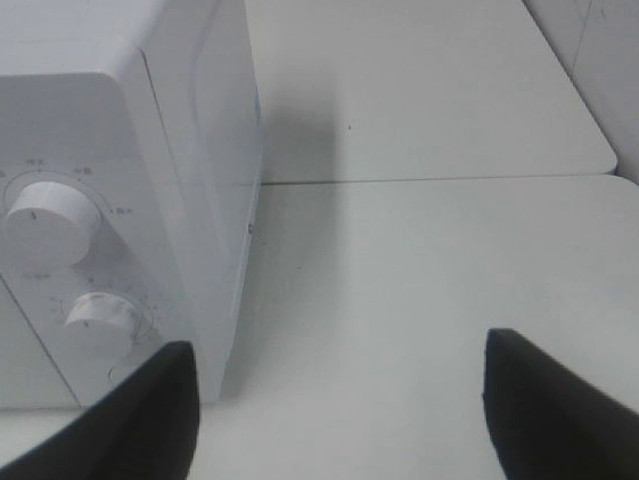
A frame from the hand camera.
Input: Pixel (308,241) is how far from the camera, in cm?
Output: 50.8 centimetres.
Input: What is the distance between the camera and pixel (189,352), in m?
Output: 0.116 metres.
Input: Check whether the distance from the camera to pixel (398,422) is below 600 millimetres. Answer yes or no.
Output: Yes.
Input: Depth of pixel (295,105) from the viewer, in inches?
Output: 26.6 inches.
